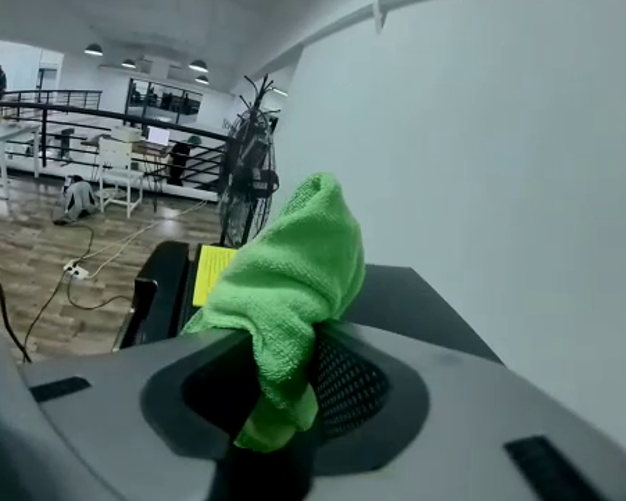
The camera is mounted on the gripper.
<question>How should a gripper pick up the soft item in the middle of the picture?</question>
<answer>Pinch a raised fold of the fabric gently but firmly, then lift it slowly so it doesn't snag or slip.</answer>
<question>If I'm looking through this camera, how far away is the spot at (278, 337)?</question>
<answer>3.7 in, roughly.</answer>
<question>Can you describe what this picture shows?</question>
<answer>A bunched-up green cloth is seen up close in front of a grey and black device, with a white wall on the right and an office with a wooden floor, white chair, cables and black railings in the background.</answer>
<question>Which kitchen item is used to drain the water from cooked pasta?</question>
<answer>A colander</answer>
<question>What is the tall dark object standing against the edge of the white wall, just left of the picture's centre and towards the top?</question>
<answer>It is a black coat stand with hooks at the top, next to what looks like a fan.</answer>
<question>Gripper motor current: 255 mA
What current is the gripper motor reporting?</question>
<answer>The gripper motor is reporting 255 mA.</answer>
